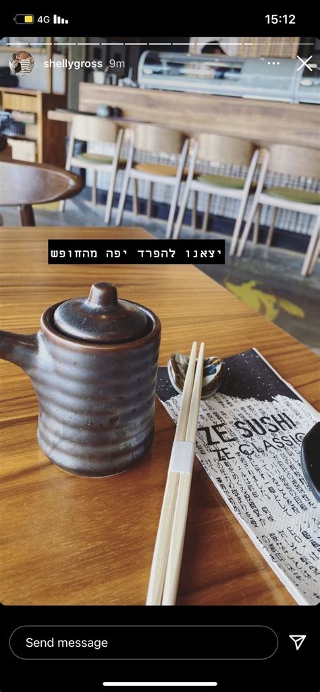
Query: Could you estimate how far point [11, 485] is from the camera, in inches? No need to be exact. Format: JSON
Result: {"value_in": 42}
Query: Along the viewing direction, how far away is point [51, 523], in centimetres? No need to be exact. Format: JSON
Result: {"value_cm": 104}
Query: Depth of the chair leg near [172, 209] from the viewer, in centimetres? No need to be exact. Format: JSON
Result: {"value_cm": 458}
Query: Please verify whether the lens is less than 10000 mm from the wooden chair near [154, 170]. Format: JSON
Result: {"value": true}
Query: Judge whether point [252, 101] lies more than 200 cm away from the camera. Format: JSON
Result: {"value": true}
